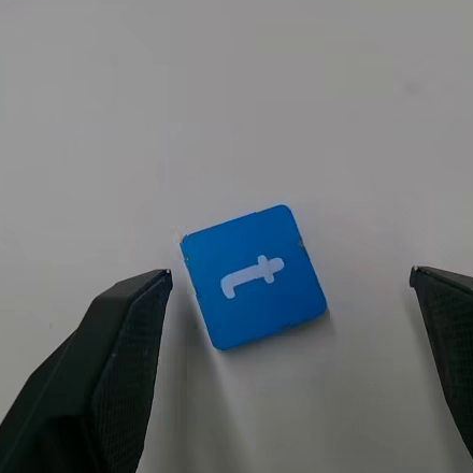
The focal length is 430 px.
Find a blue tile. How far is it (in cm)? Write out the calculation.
Position in the image: (253, 276)
Edge pixels: (234, 220), (273, 334)
Size in the image = sqrt((273 - 234)^2 + (334 - 220)^2) = 120 px
Actual size: about 2.9 cm
Depth = focal length * actual size / size in the image = 430 * 2.9 / 120 = 10.4 cm
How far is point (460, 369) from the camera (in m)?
0.079
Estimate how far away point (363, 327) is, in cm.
10.8
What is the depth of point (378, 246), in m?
0.115
